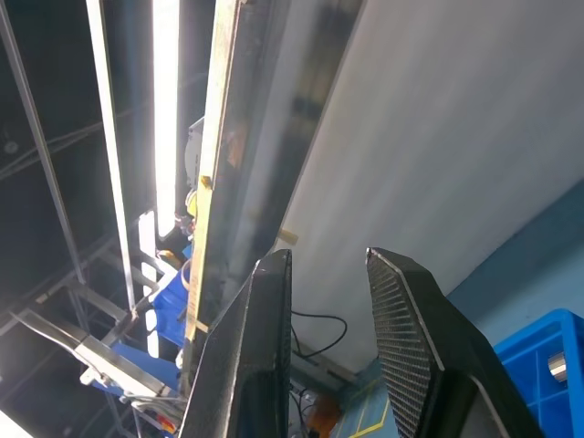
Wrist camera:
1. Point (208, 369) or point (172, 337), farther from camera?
point (172, 337)
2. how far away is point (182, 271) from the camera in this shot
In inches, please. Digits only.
37
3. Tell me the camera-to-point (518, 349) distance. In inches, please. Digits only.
17
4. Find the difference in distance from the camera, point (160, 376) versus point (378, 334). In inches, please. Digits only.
50
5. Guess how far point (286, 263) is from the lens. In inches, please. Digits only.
3
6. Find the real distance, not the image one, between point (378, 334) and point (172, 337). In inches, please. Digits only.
40
